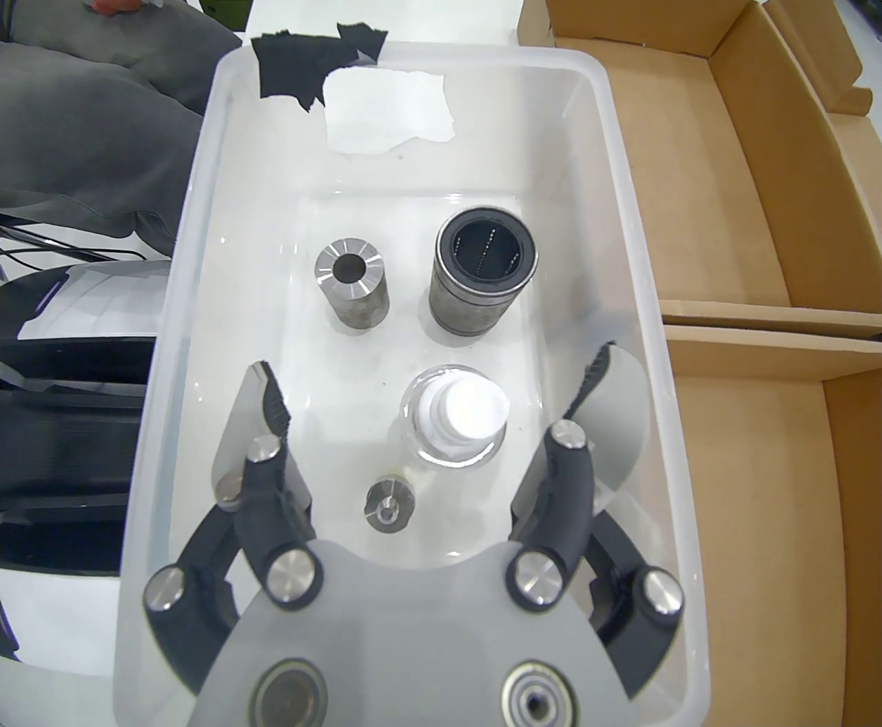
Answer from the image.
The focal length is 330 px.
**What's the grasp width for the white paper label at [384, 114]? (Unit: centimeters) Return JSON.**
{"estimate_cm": 4.5}

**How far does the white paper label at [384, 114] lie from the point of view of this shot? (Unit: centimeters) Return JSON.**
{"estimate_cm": 19.0}

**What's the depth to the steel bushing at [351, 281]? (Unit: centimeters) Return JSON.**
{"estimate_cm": 18.6}

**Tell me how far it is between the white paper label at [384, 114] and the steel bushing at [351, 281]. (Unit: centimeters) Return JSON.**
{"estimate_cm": 10.2}

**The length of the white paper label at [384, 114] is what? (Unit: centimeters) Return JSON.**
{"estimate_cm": 7.2}

